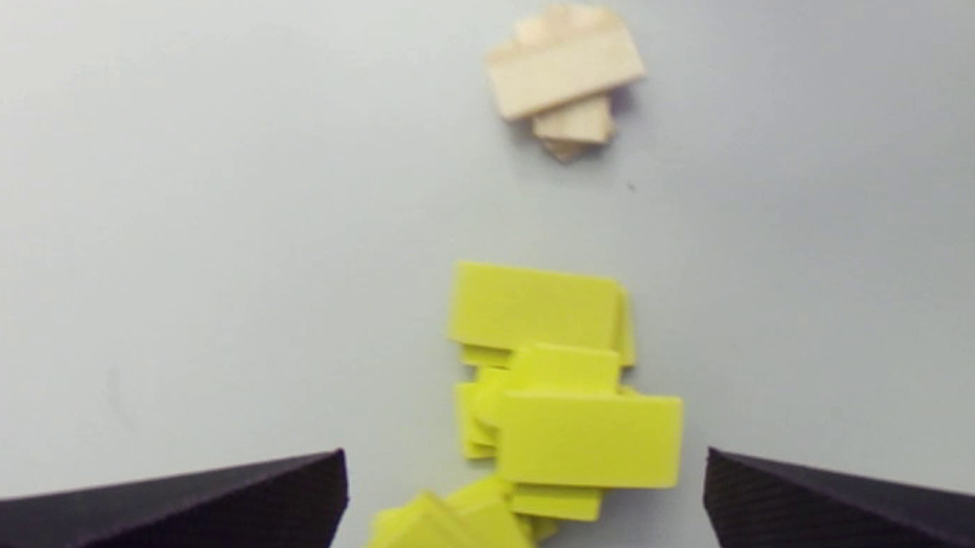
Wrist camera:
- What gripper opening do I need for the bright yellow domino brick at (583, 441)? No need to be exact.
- 2 centimeters
